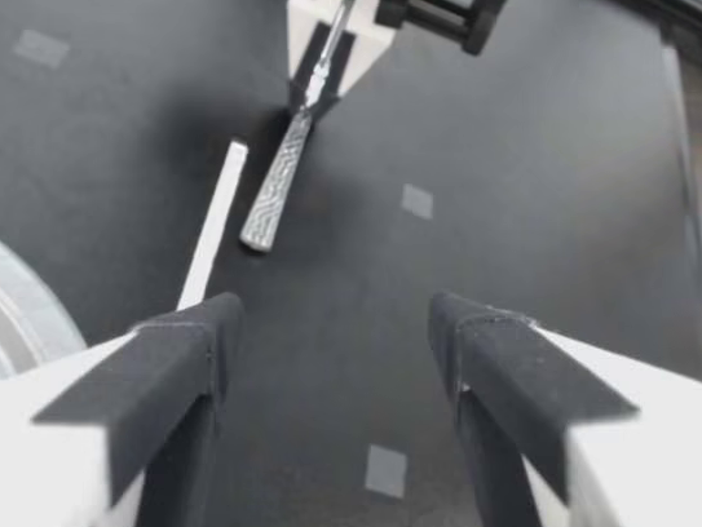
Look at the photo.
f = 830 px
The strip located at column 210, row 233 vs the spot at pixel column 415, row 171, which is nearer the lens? the strip located at column 210, row 233
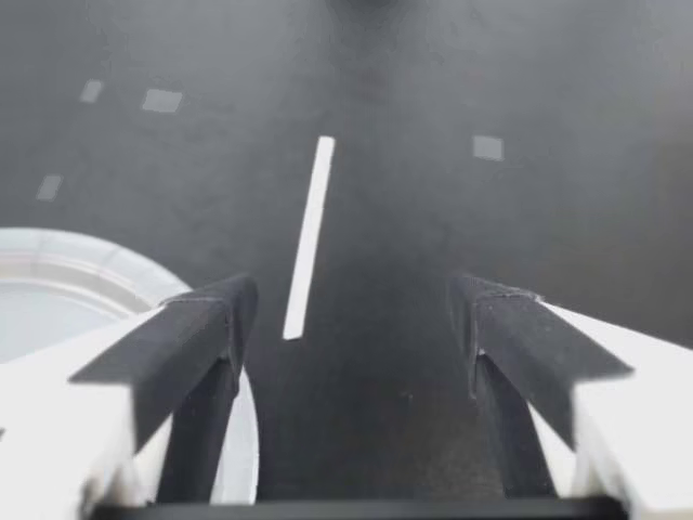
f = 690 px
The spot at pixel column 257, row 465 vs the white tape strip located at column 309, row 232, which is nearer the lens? the spot at pixel column 257, row 465
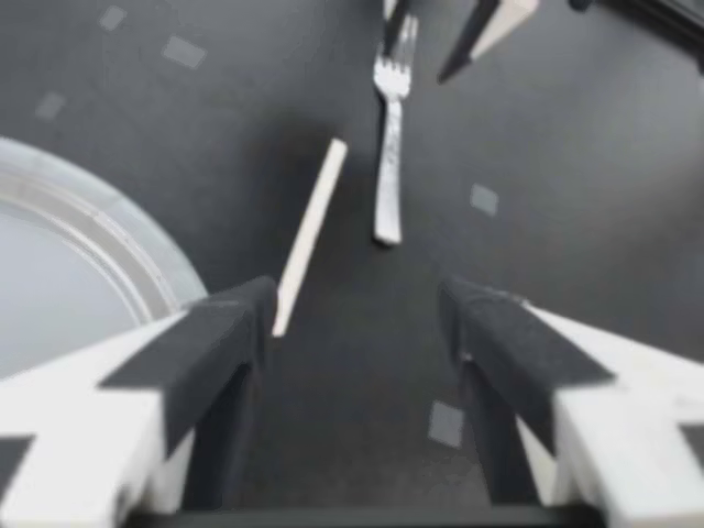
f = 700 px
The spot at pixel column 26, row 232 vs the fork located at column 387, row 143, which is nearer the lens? the spot at pixel column 26, row 232
